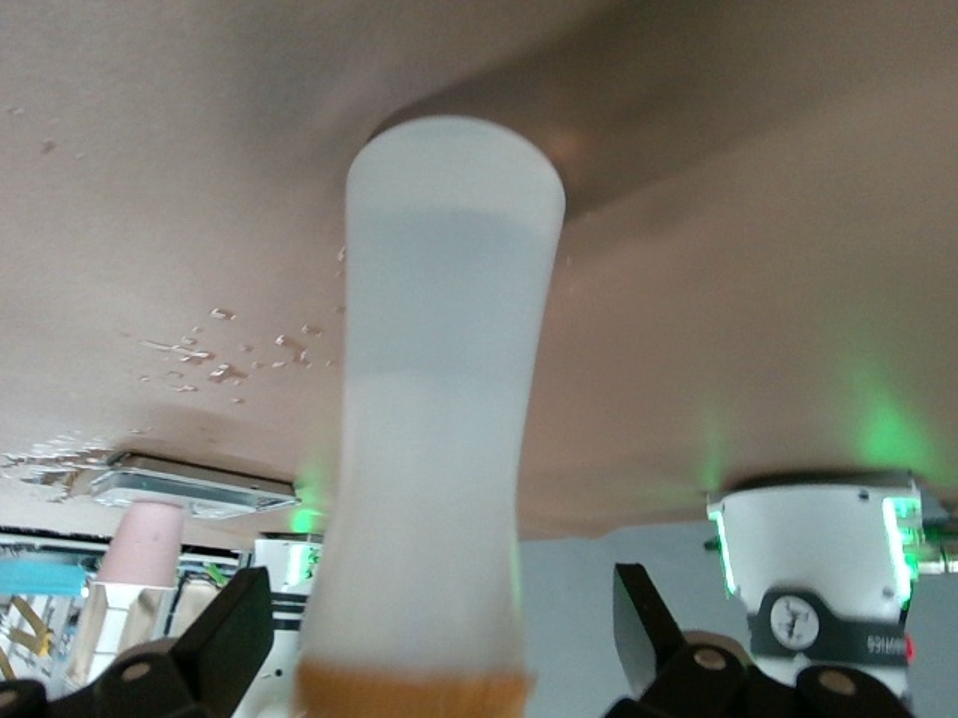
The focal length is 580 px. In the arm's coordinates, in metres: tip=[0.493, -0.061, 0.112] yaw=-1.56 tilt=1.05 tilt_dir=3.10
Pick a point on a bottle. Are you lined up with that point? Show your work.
Bottle: at (442, 449)
Going straight down, the gripper lands at: (477, 230)
Error right in the picture ≈ -0.001 m
Error up in the picture ≈ 0.039 m (measured in the arm's xy plane; from this camera angle, the point appears below the landing spot)
Picture right, in the arm's axes = (cos(yaw), sin(yaw)) = (cos(-1.56), sin(-1.56)) = (0.011, -1.000)
Picture up, in the arm's axes = (-sin(yaw), cos(yaw)) = (1.000, 0.011)
Move = error right · picture right + error up · picture up = -0.001 · (0.011, -1.000) + 0.039 · (1.000, 0.011) = (0.039, 0.001) m
New position = tip + move = (0.493, -0.061) + (0.039, 0.001) = (0.532, -0.060) m
Length of the move = √(0.039² + 0.001²) = 0.039 m
Lined up (within 0.02 m)? 0.039 ≥ 0.02, so no
